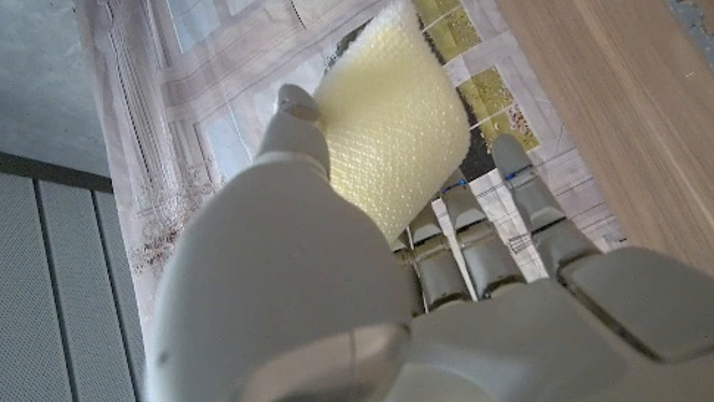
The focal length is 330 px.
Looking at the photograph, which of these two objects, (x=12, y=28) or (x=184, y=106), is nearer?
(x=184, y=106)

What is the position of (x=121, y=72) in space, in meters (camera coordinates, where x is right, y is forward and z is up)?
(-0.535, 0.818, 0.265)

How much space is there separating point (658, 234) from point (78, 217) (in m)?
1.78

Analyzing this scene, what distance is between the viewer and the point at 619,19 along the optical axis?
30.6 centimetres

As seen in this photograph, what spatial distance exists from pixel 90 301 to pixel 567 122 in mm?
1590

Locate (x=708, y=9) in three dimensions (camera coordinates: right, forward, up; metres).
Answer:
(0.248, 0.222, 0.124)

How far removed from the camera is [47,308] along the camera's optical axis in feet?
3.83

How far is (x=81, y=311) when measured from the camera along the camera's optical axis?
123.9 cm

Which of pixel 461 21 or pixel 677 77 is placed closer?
pixel 677 77

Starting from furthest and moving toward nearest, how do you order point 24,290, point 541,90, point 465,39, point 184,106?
point 24,290 → point 184,106 → point 465,39 → point 541,90

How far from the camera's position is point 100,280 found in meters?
1.33

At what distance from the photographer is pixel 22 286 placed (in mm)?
1143

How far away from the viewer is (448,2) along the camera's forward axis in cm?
58.8

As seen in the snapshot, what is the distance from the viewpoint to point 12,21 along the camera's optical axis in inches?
38.61

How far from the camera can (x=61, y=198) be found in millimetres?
1368

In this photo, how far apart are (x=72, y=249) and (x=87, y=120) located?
447mm

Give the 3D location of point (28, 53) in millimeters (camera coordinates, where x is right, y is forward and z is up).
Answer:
(-946, 1061, 386)

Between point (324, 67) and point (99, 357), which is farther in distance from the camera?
point (99, 357)

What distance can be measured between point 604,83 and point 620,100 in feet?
0.09

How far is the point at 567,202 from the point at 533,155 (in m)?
0.08

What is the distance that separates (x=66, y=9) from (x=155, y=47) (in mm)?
415

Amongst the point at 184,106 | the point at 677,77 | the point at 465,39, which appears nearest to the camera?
the point at 677,77

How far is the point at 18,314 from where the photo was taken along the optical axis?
3.602 feet
